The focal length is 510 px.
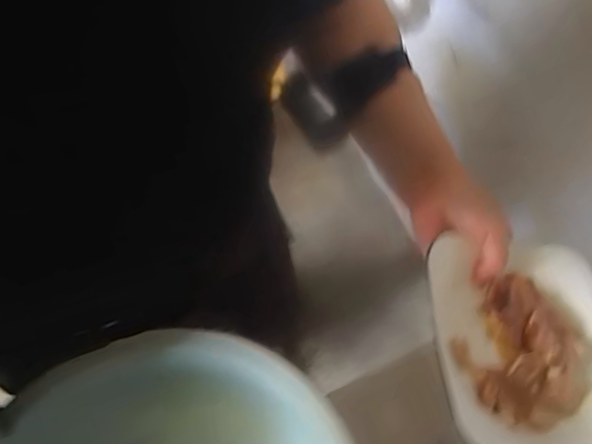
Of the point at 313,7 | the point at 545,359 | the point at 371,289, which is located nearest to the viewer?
the point at 545,359

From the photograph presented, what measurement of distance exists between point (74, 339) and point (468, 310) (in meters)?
0.298

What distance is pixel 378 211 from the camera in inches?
49.93

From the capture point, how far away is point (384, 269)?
1225 mm

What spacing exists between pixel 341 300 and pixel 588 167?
0.705 metres

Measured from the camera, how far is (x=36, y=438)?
0.441 meters

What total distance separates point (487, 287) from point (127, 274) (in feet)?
0.969

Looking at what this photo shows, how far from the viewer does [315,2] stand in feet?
1.393

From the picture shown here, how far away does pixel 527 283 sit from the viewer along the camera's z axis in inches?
16.41

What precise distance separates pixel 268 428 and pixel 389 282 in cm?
80.6

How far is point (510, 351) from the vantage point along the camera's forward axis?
38.1 cm

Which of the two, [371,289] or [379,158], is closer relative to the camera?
[379,158]

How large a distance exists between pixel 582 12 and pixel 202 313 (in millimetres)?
501

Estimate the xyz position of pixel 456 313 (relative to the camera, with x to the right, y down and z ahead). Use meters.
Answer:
(0.121, 0.068, 0.374)

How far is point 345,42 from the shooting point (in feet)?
1.340

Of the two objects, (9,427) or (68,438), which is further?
(68,438)

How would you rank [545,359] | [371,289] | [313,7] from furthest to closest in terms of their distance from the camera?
[371,289], [313,7], [545,359]

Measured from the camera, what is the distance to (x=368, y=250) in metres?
1.243

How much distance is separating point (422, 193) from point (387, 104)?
7.8 cm

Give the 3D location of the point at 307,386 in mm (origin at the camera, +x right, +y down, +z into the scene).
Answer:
(10, 129, 406)

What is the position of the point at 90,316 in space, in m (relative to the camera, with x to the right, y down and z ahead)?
(-0.158, 0.073, 0.408)

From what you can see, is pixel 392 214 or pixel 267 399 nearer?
pixel 267 399

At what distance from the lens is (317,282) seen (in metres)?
1.205
